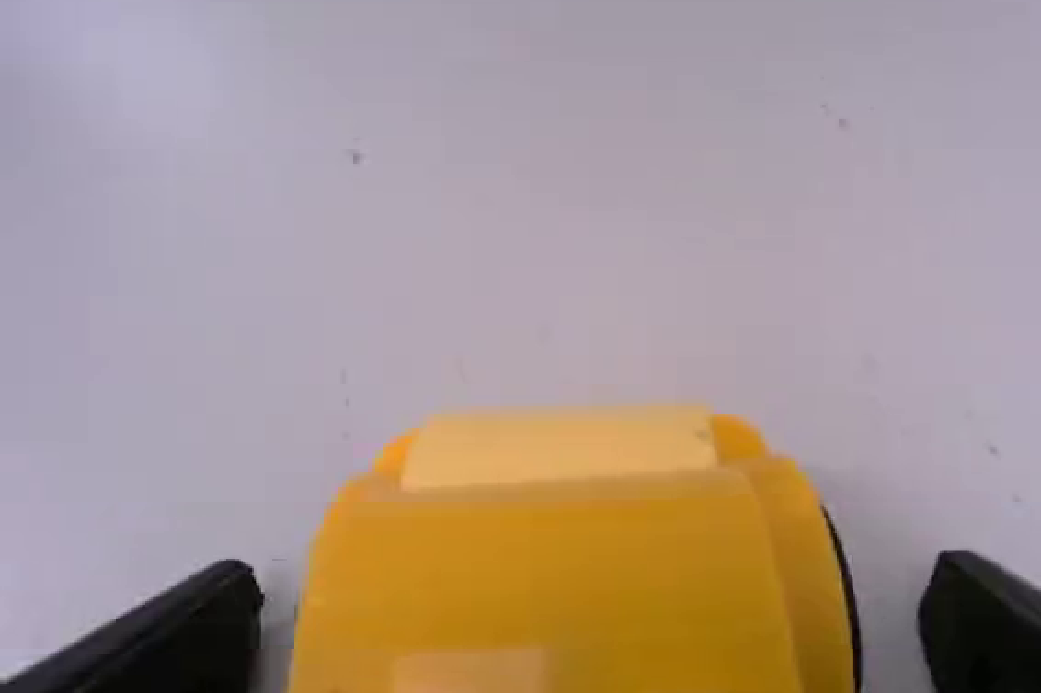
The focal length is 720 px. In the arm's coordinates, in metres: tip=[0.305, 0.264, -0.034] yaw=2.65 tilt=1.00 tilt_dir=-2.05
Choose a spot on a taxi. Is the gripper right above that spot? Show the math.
Taxi: at (552, 592)
Where the gripper would land: (596, 598)
Error right in the picture ~ -0.003 m
Error up in the picture ~ -0.007 m
Picture right, in the arm's axes = (cos(yaw), sin(yaw)) = (cos(2.65), sin(2.65)) = (-0.882, 0.472)
Picture up, in the arm's axes = (-sin(yaw), cos(yaw)) = (-0.472, -0.882)
Move = error right * picture right + error up * picture up = -0.003 * (-0.882, 0.472) + (-0.007) * (-0.472, -0.882) = (0.006, 0.005) m
Target = tip + move = (0.305, 0.264) + (0.006, 0.005) = (0.311, 0.269) m
Distance to move = sqrt(0.006**2 + 0.005**2) = 0.008 m
Lined up (within 0.02 m)? 0.008 < 0.02, so yes
